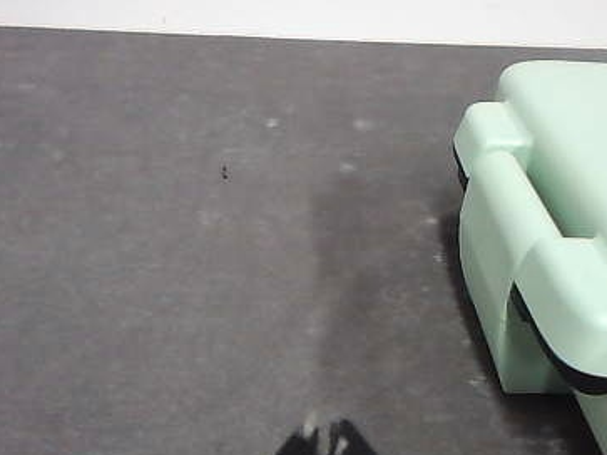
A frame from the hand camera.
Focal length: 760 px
Prompt: Along the viewing direction, how far away is point column 587, row 414 in m? Leave out the unit.
Response: 0.253

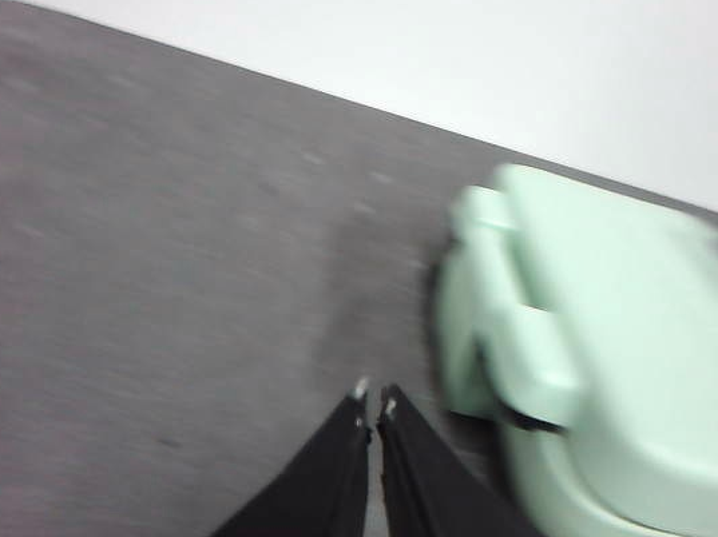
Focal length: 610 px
Prompt: Along the viewing direction, how far away is point column 139, row 11 in m? Leave out the unit.
Response: 0.654

